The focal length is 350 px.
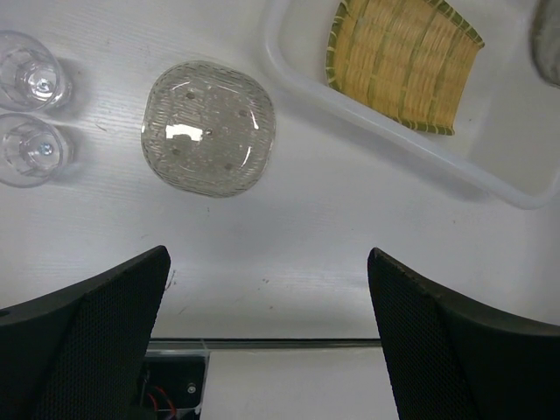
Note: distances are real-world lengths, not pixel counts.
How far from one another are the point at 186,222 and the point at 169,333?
146 mm

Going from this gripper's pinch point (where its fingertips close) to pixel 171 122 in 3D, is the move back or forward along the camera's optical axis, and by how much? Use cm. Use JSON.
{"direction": "forward", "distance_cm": 23.7}

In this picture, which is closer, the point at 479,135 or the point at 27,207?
the point at 27,207

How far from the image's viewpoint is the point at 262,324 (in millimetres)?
469

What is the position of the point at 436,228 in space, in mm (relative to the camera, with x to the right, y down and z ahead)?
(239, 24, 525)

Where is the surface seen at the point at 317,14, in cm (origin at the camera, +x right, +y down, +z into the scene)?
(4.5, -24.0, 41.2)

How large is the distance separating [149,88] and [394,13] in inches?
11.98

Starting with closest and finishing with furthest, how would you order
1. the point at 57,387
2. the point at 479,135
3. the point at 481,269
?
1. the point at 57,387
2. the point at 479,135
3. the point at 481,269

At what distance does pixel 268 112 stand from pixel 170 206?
0.534 feet

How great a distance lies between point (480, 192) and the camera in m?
0.54

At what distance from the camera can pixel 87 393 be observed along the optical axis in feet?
0.28

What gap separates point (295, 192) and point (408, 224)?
0.19 meters

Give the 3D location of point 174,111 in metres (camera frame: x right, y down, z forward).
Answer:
(-0.119, -0.114, 0.386)

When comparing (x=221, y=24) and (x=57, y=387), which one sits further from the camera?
(x=221, y=24)

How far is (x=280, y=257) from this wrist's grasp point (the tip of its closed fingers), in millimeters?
311

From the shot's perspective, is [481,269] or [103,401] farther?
[481,269]

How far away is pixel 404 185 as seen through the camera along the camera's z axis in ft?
1.62

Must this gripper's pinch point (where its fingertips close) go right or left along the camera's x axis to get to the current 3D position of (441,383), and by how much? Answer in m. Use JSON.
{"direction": "right", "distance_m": 0.043}

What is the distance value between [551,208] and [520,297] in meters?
0.17

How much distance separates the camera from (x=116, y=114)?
0.37 m

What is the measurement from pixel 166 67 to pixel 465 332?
392 mm

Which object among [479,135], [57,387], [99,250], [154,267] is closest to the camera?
[57,387]

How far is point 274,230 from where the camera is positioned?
0.45m

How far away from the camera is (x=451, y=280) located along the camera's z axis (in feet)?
1.82

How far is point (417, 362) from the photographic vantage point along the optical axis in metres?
0.09

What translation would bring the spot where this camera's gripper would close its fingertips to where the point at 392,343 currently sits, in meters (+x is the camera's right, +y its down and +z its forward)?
(0.043, 0.026, -0.037)

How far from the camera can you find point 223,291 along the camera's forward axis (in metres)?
0.44
